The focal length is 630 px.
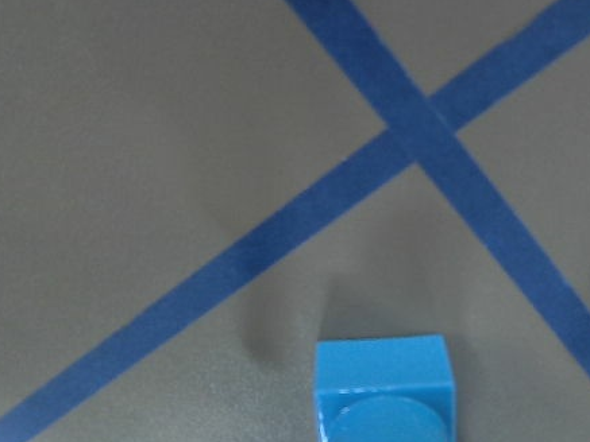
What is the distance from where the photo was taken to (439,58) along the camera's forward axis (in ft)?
0.422

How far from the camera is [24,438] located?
18.1 centimetres

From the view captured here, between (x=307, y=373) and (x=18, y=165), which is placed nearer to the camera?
(x=18, y=165)

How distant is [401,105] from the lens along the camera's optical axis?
13.3 centimetres

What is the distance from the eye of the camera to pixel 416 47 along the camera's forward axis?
0.128m

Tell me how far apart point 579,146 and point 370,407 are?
7.5cm

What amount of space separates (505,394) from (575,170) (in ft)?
0.213

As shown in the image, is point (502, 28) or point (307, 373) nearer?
point (502, 28)

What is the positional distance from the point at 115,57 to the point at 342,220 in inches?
2.37

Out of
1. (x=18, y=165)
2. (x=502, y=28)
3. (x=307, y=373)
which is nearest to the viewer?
(x=502, y=28)

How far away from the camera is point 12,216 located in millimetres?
151

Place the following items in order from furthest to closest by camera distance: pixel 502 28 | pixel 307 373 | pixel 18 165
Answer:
pixel 307 373
pixel 18 165
pixel 502 28

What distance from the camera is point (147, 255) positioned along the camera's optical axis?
153 mm

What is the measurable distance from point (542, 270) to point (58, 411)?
13.2 centimetres

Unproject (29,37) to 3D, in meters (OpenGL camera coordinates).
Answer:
(-0.054, 0.038, -0.133)

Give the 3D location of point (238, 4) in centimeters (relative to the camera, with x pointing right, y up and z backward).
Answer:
(-1.1, 4.4, -12.7)

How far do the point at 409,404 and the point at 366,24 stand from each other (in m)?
0.084

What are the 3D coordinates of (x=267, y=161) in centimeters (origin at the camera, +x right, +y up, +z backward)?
(-0.6, 1.3, -14.1)

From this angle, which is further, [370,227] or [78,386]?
[78,386]

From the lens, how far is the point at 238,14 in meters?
0.127

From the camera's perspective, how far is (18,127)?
141mm

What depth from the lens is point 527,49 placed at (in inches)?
4.97
